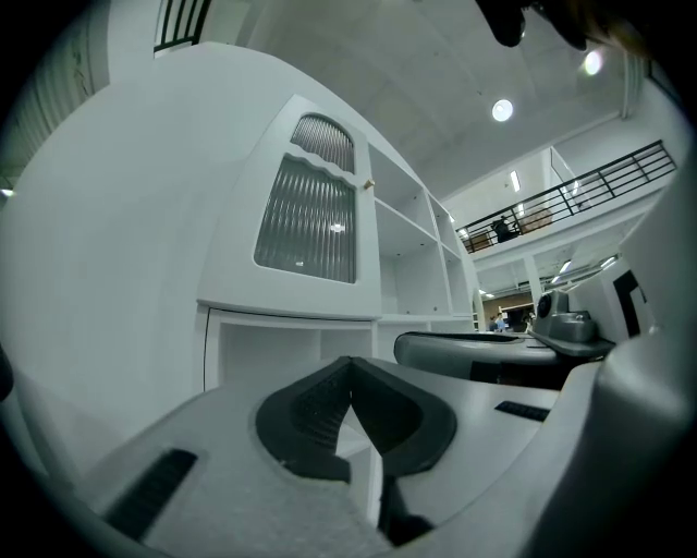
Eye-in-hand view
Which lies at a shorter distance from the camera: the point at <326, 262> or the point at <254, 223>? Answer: point at <254, 223>
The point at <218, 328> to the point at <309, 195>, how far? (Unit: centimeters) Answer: 26.6
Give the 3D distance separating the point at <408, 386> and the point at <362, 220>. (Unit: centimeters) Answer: 32.8
